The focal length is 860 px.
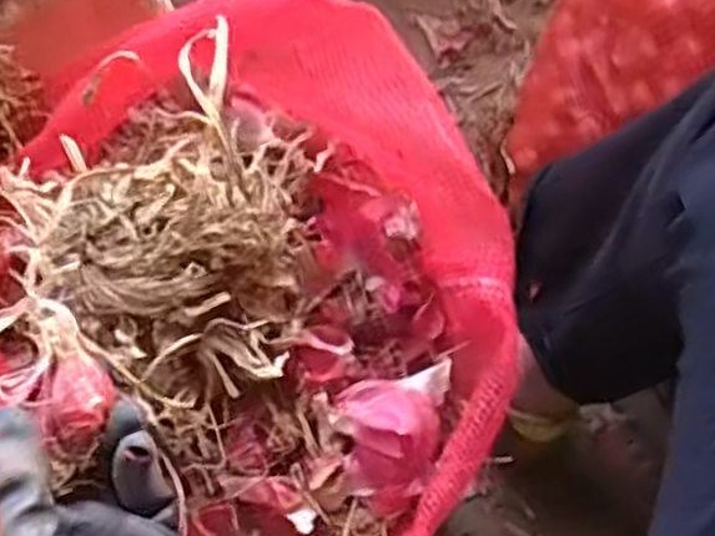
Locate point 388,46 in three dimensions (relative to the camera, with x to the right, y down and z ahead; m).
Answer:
(0.016, -0.112, 0.441)

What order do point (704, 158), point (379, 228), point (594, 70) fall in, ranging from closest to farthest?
point (704, 158) < point (379, 228) < point (594, 70)

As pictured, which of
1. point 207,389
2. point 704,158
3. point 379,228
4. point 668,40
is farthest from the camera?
point 668,40

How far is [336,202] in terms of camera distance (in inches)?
19.71

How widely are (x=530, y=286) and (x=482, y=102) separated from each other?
0.930ft

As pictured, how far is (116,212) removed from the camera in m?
0.419

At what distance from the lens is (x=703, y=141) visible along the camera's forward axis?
1.334ft

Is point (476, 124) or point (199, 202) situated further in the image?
point (476, 124)

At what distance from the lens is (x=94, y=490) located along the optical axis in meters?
0.376

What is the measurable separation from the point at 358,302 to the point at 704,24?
0.287 metres

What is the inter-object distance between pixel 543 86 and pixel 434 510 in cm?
46.1

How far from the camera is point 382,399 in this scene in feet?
1.505

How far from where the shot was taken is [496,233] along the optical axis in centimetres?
43.0

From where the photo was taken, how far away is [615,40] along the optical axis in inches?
25.62

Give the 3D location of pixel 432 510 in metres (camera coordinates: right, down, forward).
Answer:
(0.037, 0.121, 0.425)

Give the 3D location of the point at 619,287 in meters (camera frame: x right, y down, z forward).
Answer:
(0.155, 0.012, 0.516)

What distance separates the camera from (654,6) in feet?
1.965

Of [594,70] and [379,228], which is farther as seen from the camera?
[594,70]

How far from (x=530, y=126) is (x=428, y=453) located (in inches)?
16.68

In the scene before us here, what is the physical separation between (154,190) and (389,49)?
140 mm

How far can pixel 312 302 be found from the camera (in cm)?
49.1

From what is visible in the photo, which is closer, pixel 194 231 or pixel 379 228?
pixel 194 231

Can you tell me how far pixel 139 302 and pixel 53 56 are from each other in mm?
296
